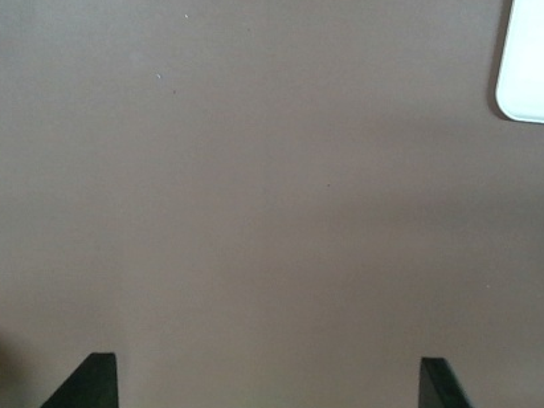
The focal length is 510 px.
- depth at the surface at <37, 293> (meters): 0.638
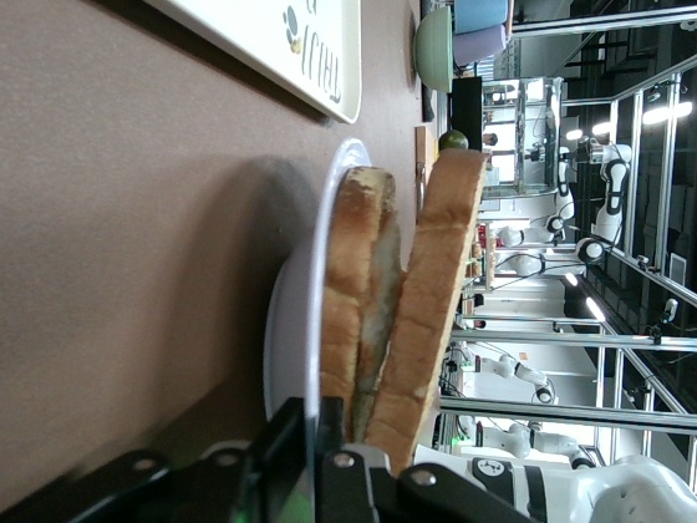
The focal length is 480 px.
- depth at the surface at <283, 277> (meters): 0.199
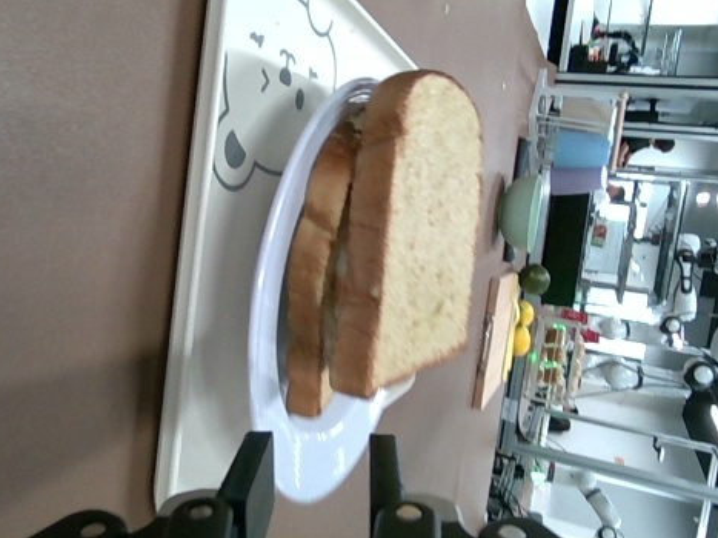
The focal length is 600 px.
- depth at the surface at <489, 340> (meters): 1.061
